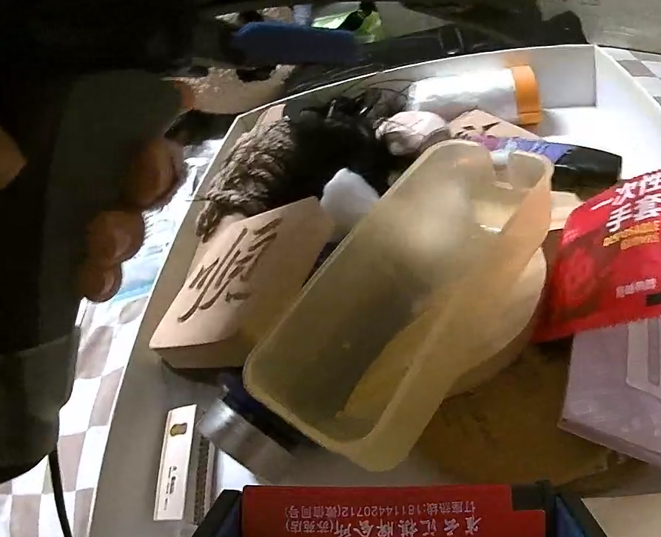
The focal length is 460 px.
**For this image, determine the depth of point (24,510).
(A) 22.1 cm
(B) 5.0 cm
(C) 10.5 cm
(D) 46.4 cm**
A

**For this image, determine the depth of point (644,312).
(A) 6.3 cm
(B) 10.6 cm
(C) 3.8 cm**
B

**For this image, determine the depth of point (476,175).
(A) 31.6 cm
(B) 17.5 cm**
B

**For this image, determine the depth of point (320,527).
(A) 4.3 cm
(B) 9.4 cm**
B

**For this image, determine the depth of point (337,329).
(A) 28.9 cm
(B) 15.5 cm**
B

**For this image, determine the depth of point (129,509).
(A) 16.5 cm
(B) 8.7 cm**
A

